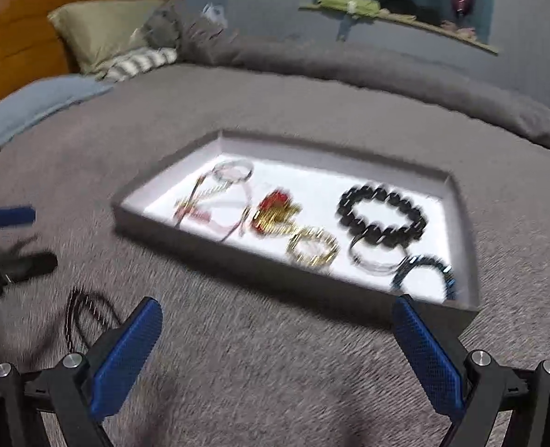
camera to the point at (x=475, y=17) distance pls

139.0 centimetres

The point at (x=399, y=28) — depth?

162.5 centimetres

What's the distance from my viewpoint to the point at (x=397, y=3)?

154.7 centimetres

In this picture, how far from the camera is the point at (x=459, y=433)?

4.0 centimetres

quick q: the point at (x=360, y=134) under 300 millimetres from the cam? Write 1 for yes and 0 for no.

0

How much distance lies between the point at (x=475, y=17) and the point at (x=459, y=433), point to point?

267.1 centimetres

